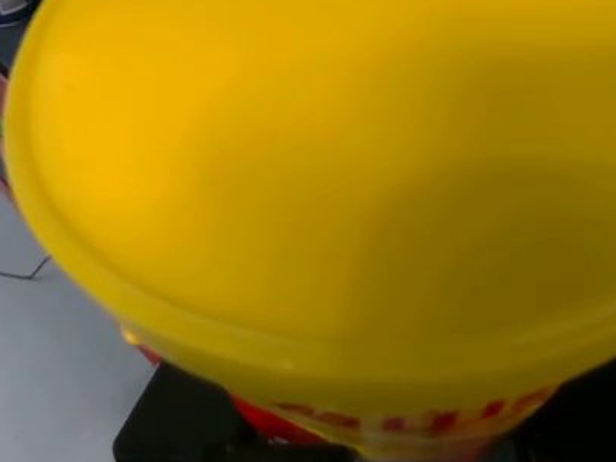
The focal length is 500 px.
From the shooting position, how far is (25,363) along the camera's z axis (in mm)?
1279

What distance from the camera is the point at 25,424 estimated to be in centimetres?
120.3

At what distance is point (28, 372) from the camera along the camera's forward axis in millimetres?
1266

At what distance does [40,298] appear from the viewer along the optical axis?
4.476ft

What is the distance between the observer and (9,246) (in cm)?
146.0

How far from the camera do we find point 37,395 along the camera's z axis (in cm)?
123.5

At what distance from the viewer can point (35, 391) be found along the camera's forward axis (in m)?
1.239

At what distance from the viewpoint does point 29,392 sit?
1241mm

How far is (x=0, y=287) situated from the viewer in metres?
1.398
